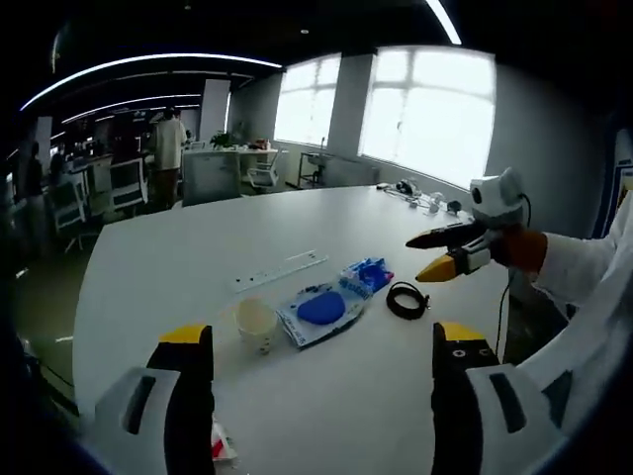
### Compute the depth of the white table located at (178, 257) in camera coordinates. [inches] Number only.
19.0

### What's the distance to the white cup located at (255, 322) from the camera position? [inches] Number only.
11.6

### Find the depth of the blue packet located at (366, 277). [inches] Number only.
20.7

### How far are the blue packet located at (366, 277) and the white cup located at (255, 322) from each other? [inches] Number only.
12.6

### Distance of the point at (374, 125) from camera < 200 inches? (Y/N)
Y

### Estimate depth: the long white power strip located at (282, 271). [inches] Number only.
20.5

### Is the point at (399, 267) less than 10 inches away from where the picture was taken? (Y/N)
N

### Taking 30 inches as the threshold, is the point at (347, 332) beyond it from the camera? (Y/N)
N

